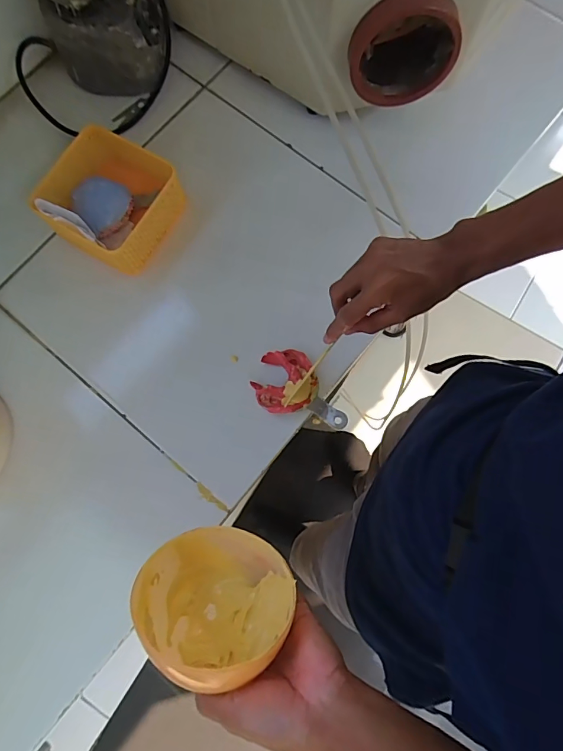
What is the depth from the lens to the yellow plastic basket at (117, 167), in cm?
51.9
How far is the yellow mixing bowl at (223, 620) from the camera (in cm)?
35.3
